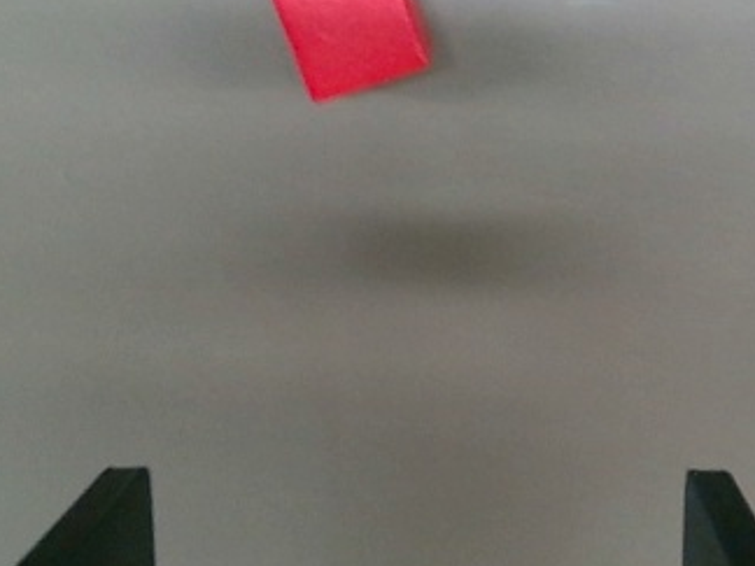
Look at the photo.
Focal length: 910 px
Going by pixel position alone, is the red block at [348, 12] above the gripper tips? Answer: Yes.
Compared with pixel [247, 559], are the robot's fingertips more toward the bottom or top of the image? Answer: Top.
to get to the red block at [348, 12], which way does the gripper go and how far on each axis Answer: Left by 4.0 cm, up by 9.8 cm and forward by 19.3 cm.
